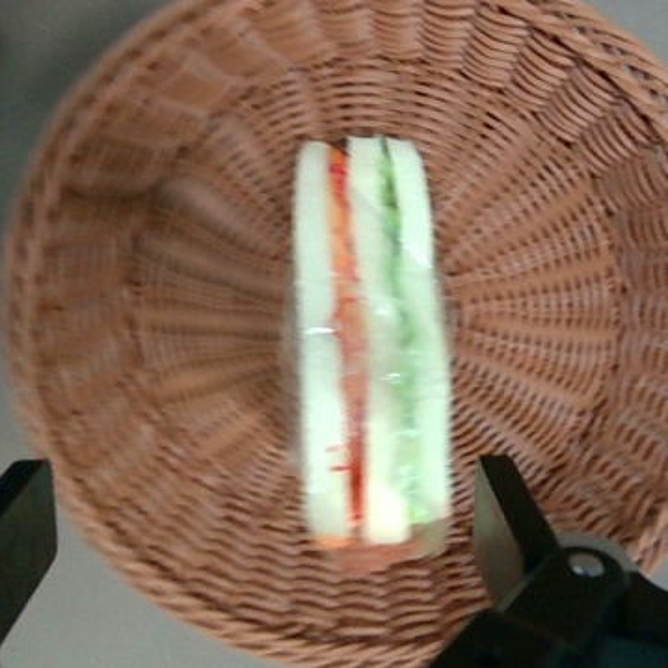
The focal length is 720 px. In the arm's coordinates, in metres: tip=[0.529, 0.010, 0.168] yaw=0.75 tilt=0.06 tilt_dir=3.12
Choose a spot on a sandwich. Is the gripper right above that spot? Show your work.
Sandwich: at (367, 345)
Where the gripper would land: (330, 370)
Offset right in the picture ≈ 0.011 m
Offset up in the picture ≈ 0.006 m
Picture right, in the arm's axes = (cos(yaw), sin(yaw)) = (cos(0.75), sin(0.75)) = (0.732, 0.682)
Picture up, in the arm's axes = (-sin(yaw), cos(yaw)) = (-0.682, 0.732)
Move = offset right × picture right + offset up × picture up = 0.011 × (0.732, 0.682) + 0.006 × (-0.682, 0.732) = (0.004, 0.012) m
Goal = tip + move = (0.529, 0.010) + (0.004, 0.012) = (0.533, 0.022) m
Length of the move = √(0.004² + 0.012²) = 0.013 m
Lined up (within 0.02 m)? 0.013 < 0.02, so yes
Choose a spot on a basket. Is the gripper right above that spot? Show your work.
Basket: at (598, 203)
Where the gripper would land: (330, 370)
Offset right in the picture ≈ 0.107 m
Offset up in the picture ≈ 0.045 m
Picture right, in the arm's axes = (cos(yaw), sin(yaw)) = (cos(0.75), sin(0.75)) = (0.732, 0.682)
Picture up, in the arm's axes = (-sin(yaw), cos(yaw)) = (-0.682, 0.732)
Move = offset right × picture right + offset up × picture up = 0.107 × (0.732, 0.682) + 0.045 × (-0.682, 0.732) = (0.048, 0.106) m
Goal = tip + move = (0.529, 0.010) + (0.048, 0.106) = (0.577, 0.116) m
Length of the move = √(0.048² + 0.106²) = 0.116 m
Lined up (within 0.02 m)? 0.116 ≥ 0.02, so no
